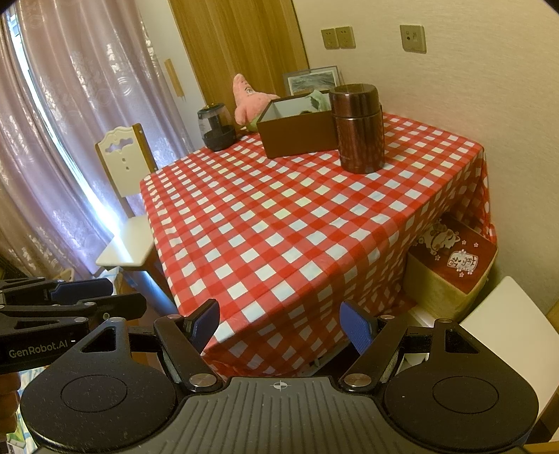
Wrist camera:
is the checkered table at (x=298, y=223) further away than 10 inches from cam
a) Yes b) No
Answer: a
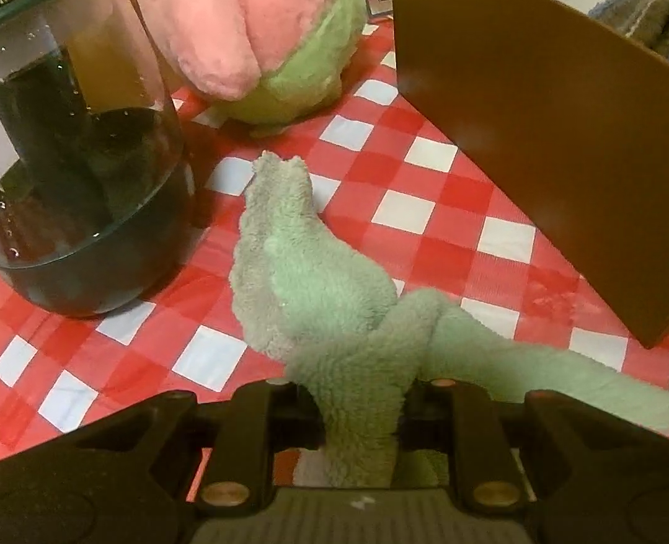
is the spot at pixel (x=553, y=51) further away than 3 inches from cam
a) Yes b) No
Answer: a
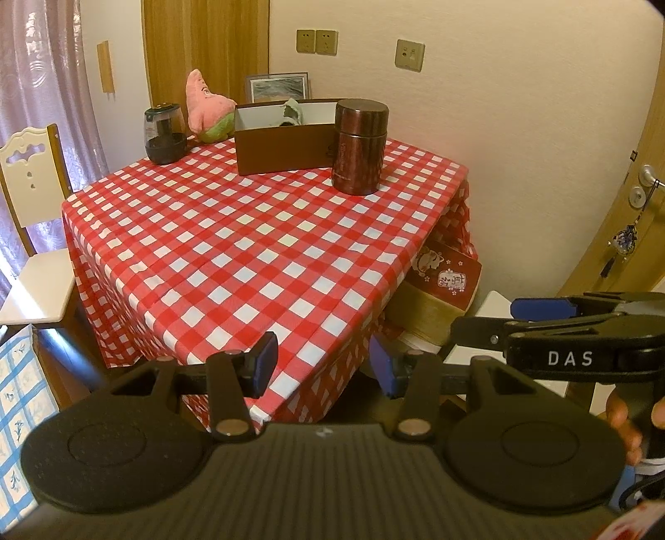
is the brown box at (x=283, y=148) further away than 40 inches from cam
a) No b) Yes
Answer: a
